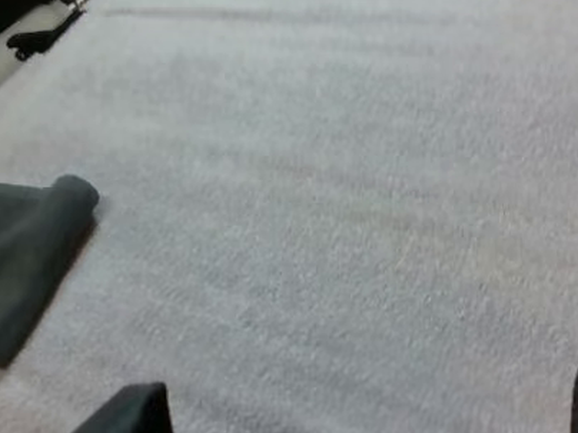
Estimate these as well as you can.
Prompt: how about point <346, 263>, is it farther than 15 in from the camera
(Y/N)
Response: Y

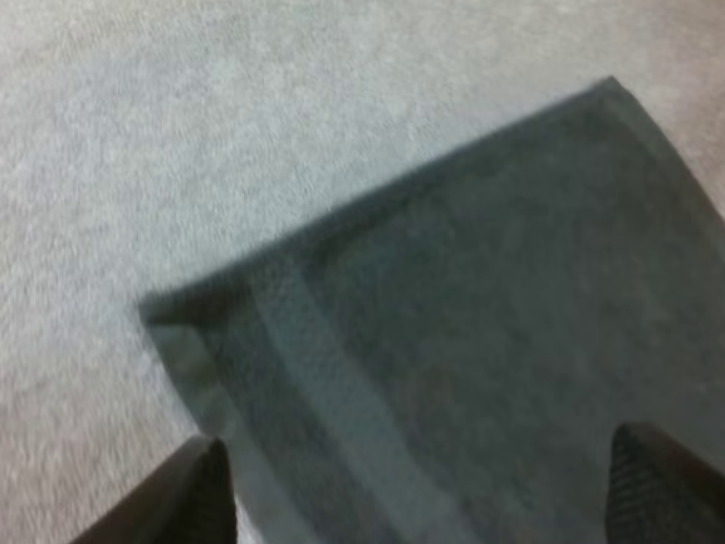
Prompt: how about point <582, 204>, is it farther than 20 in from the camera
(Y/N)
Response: N

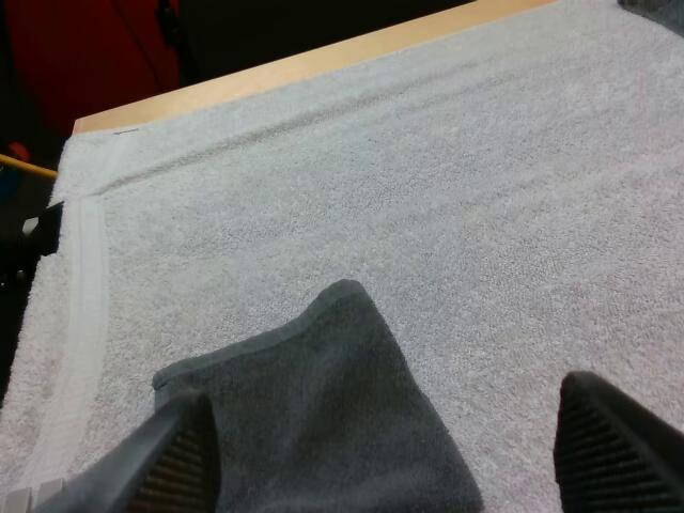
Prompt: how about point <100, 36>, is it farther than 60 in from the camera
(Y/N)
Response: N

